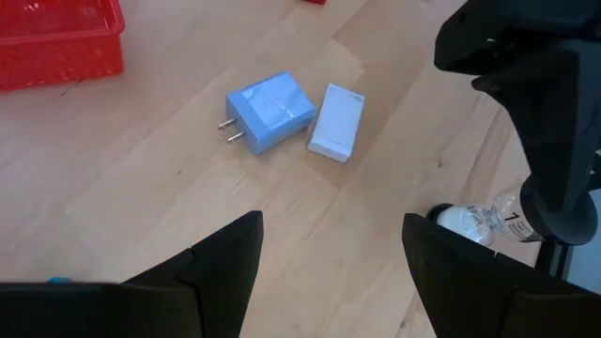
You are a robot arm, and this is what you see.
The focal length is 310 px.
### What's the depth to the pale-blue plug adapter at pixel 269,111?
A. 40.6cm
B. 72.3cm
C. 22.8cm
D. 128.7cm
C.

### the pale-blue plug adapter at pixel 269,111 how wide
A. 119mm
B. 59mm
B.

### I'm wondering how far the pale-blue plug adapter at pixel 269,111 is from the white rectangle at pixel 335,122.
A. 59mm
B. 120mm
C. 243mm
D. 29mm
A.

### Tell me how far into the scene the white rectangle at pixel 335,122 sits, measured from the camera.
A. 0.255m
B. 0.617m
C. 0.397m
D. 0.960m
A.

